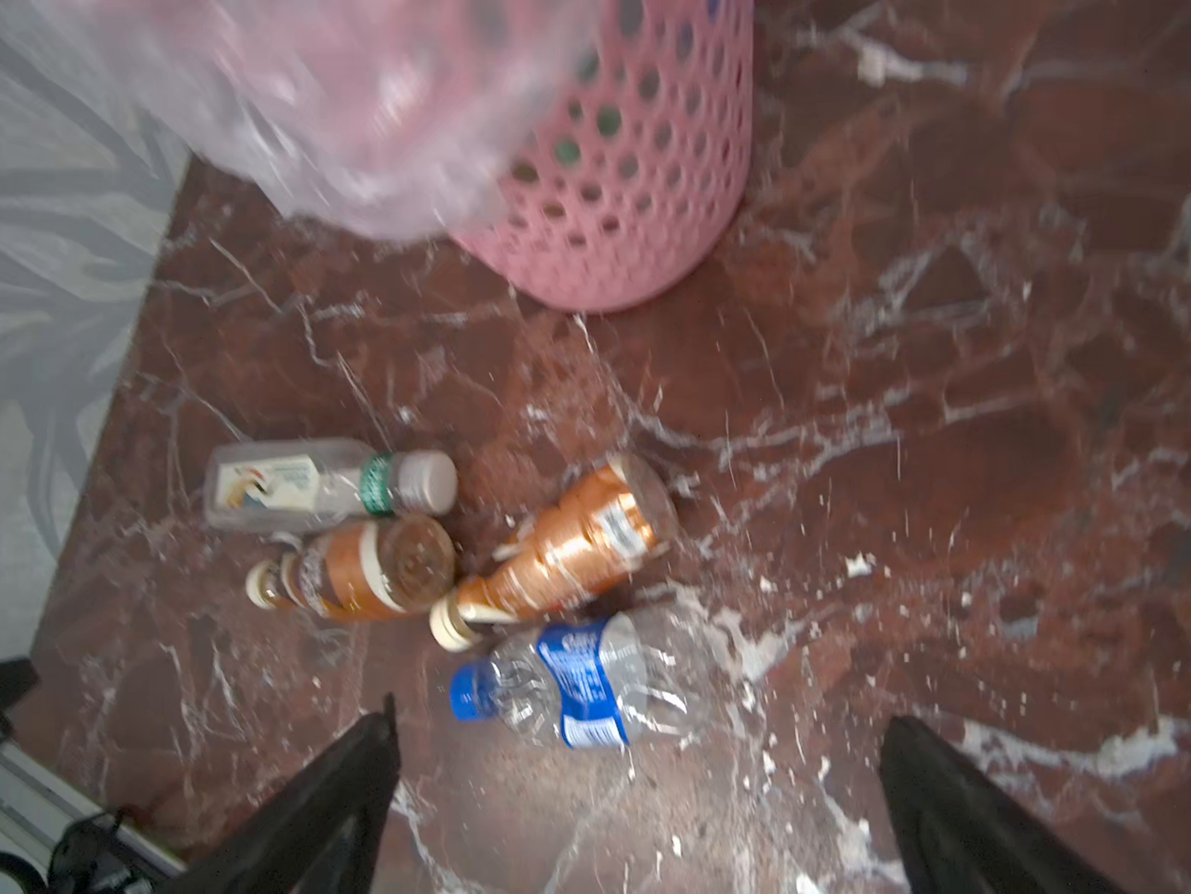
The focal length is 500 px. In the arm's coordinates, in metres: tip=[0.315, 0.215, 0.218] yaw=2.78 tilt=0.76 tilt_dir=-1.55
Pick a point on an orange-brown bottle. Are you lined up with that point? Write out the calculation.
Orange-brown bottle: at (375, 569)
Where the gripper would land if lowered straight down: (749, 627)
Gap right in the picture: about -0.202 m
Gap up in the picture: about 0.033 m
Picture right, in the arm's axes = (cos(yaw), sin(yaw)) = (cos(2.78), sin(2.78)) = (-0.935, 0.354)
Picture up, in the arm's axes = (-sin(yaw), cos(yaw)) = (-0.354, -0.935)
Move = gap right * picture right + gap up * picture up = -0.202 * (-0.935, 0.354) + 0.033 * (-0.354, -0.935) = (0.177, -0.102) m
Target = tip + move = (0.315, 0.215) + (0.177, -0.102) = (0.492, 0.113) m
Length of the move = sqrt(0.177^2 + (-0.102)^2) = 0.204 m
Lined up (within 0.02 m)? 0.204 >= 0.02, so no
